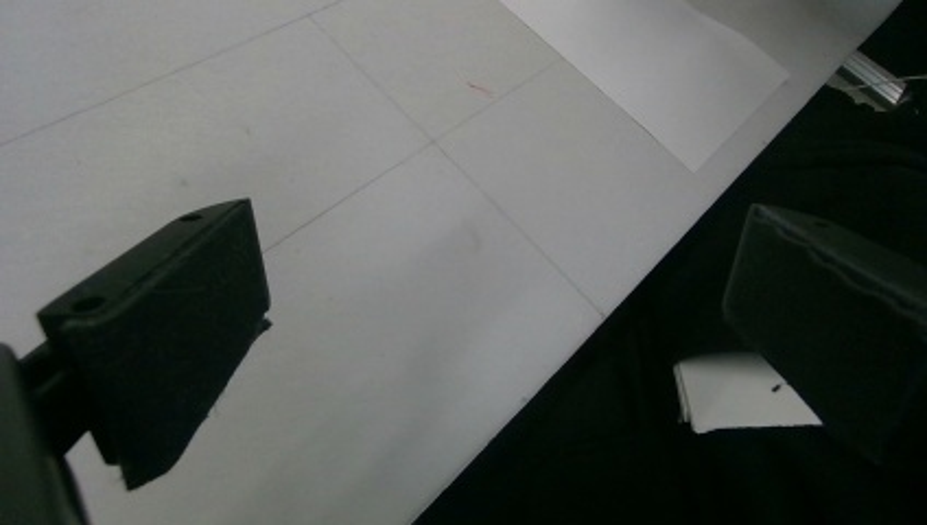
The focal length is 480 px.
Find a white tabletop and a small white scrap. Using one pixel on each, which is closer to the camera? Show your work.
White tabletop: pixel (361, 272), depth ≈ 18.4 cm
Small white scrap: pixel (740, 394), depth ≈ 22.1 cm
Compare the depths: 18.4 < 22.1
Answer: white tabletop
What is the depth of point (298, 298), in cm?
17.5
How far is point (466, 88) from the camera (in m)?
0.23
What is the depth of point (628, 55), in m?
0.27
